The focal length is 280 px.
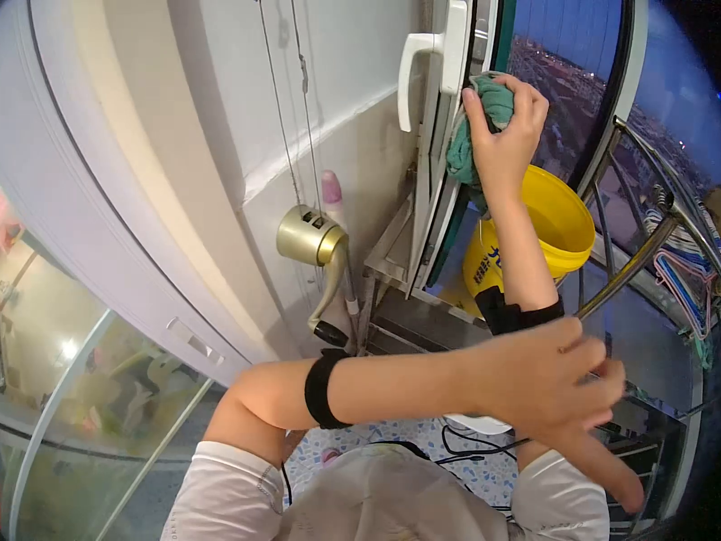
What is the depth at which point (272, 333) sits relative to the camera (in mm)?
476

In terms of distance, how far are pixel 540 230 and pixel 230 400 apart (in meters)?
0.63

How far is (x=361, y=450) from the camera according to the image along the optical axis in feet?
1.58

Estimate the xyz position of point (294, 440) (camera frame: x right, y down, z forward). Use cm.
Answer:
(-31.9, 87.8, 120.6)

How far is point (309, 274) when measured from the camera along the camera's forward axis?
1.708 ft

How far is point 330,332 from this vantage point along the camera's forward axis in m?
0.41

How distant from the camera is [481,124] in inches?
9.09

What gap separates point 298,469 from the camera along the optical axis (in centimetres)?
112.7

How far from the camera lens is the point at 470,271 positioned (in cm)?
61.8

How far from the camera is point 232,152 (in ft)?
0.84

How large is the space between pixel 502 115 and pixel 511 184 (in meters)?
0.07

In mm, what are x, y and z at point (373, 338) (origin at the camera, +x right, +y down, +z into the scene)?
(62, 303, 1222)

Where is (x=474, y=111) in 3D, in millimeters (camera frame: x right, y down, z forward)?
(120, -160, 232)

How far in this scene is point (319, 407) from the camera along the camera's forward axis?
21.4 centimetres
